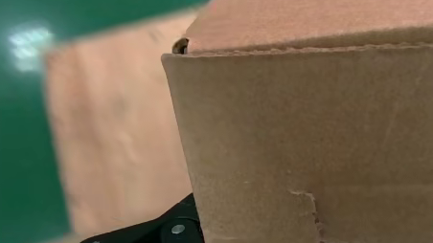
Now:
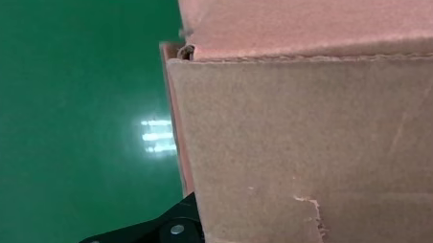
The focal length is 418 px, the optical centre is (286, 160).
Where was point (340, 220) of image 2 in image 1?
moved
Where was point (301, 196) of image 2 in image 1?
moved
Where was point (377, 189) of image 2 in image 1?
moved
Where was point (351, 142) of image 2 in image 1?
moved
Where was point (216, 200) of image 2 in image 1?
moved
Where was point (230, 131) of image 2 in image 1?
moved
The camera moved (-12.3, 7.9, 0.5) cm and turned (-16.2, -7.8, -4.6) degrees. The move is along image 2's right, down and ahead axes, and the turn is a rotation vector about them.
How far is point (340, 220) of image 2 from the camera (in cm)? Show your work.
Same point in image 1: it moved, so can't triangulate
Estimated depth ≈ 8.8 cm
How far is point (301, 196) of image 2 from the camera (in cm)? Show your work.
Same point in image 1: it moved, so can't triangulate
Estimated depth ≈ 8.5 cm
